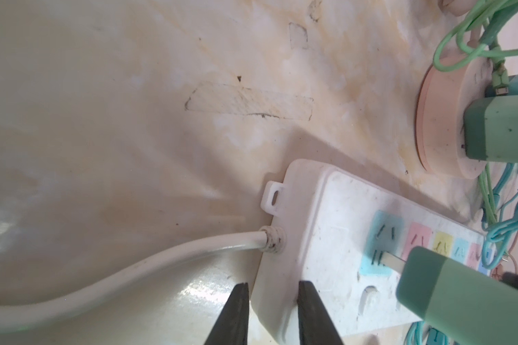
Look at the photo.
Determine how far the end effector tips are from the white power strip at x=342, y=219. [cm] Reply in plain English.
Measured at the fingertips, my distance to the white power strip at x=342, y=219 is 4.6 centimeters.
